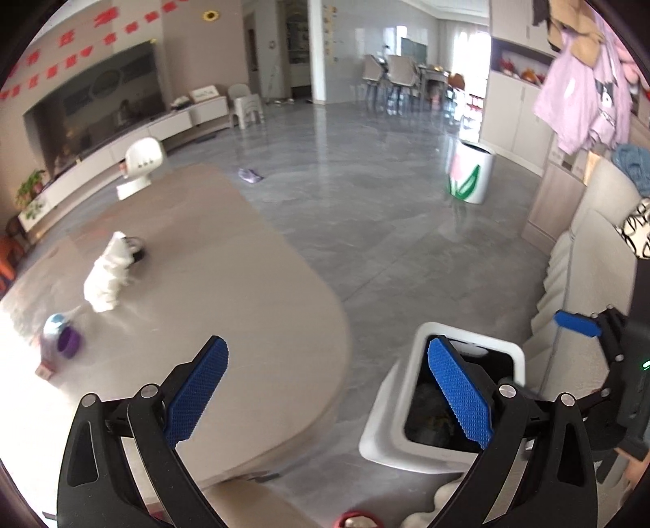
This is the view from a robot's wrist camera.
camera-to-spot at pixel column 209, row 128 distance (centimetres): 232
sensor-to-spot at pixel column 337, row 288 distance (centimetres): 79
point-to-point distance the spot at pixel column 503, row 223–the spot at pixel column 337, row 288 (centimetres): 95
